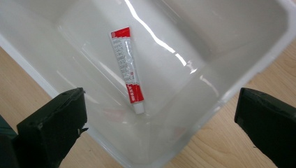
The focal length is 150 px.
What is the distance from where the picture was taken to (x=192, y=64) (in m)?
0.238

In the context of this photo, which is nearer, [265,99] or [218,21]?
[265,99]

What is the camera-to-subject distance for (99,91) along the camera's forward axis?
0.243 meters

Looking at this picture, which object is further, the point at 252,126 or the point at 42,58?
the point at 42,58

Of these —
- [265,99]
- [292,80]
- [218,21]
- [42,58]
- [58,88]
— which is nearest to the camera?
[265,99]

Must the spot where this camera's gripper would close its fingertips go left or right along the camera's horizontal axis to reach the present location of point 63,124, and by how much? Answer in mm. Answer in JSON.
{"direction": "left", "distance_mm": 47}

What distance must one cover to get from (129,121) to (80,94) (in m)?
0.171

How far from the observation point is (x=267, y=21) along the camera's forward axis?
13.3 cm

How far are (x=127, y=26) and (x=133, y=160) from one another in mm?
193

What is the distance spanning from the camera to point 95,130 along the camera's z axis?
123 mm

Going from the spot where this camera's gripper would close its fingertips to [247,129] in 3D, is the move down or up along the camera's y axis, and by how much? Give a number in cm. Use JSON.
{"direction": "down", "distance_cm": 1.8}

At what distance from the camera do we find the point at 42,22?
0.222 meters

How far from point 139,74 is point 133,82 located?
0.017 meters

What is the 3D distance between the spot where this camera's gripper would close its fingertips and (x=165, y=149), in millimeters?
48

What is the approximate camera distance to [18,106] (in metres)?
0.254

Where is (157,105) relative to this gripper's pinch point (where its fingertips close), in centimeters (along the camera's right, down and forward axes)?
(0.7, 2.8, 12.9)

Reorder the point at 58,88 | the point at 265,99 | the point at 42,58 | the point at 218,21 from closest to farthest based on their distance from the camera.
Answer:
the point at 265,99 → the point at 58,88 → the point at 42,58 → the point at 218,21

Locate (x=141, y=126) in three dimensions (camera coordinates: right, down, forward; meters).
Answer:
(-0.010, 0.068, 0.244)

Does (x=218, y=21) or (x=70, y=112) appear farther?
(x=218, y=21)

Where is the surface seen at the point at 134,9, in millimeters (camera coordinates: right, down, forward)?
(-21, -117, 238)

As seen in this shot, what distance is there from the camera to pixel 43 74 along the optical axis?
12.7 centimetres

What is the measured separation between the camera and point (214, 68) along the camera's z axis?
192 millimetres

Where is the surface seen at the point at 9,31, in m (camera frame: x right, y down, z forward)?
(-0.127, -0.048, 0.139)

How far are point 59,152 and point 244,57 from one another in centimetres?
15.9

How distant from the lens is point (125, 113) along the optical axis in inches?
9.68

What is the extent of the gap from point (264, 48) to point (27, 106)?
0.333m

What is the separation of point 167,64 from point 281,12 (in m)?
0.144
